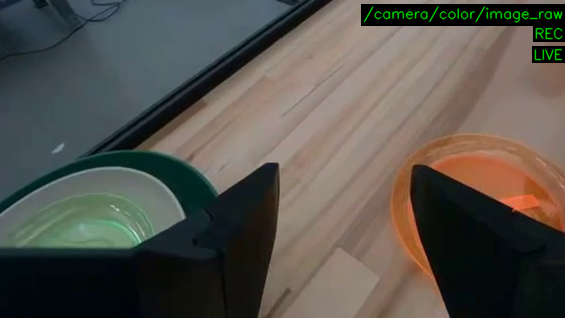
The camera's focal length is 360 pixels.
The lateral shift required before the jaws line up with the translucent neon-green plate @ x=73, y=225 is 0.21 m to the left.
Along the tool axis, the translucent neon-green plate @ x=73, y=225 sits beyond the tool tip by 0.15 m.
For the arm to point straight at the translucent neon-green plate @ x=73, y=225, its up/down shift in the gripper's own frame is 0.12 m down.
